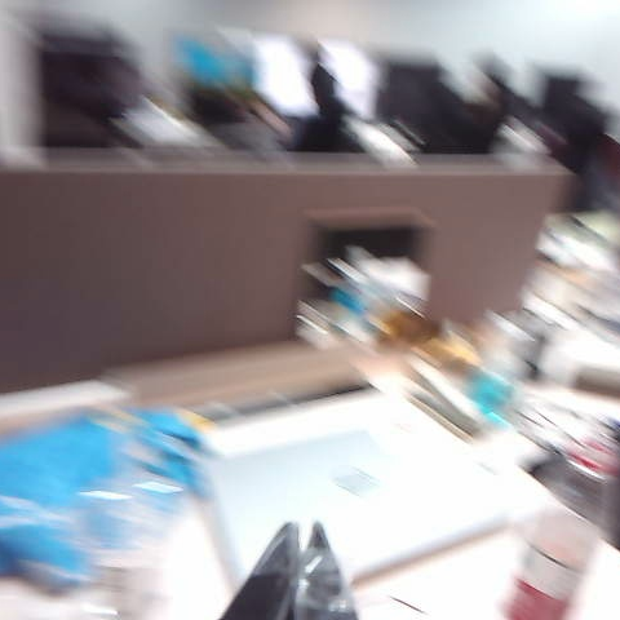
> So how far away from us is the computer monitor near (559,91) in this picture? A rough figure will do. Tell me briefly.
From the viewpoint of this photo, the computer monitor near (559,91) is 365 centimetres away.
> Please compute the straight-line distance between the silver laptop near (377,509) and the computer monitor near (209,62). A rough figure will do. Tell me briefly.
From the silver laptop near (377,509) to the computer monitor near (209,62) it is 374 centimetres.
